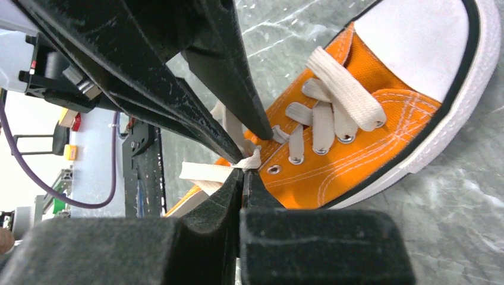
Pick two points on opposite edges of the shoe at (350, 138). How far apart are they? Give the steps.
Real size ≈ 8.2 cm
Edge pixels: (305, 70), (384, 188)
Size in the image = √((384 − 305)² + (188 − 70)²) = 142 px
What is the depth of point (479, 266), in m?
0.123
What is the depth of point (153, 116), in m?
0.150
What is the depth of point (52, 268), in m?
0.030
